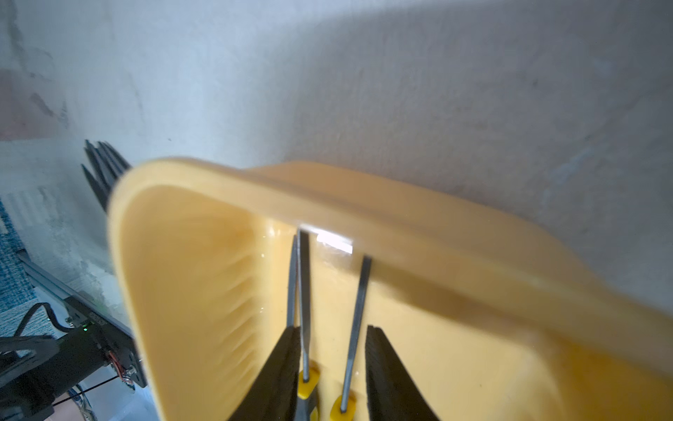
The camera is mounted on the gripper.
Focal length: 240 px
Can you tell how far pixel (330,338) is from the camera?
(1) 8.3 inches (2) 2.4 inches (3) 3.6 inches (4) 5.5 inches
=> (4) 5.5 inches
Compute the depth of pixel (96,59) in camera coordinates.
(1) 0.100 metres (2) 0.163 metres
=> (2) 0.163 metres
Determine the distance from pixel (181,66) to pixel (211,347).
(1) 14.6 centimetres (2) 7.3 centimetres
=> (1) 14.6 centimetres
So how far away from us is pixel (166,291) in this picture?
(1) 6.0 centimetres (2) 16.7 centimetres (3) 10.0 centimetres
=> (3) 10.0 centimetres
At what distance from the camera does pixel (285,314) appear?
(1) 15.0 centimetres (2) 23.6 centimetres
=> (1) 15.0 centimetres
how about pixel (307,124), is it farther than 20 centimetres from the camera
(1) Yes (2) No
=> (2) No
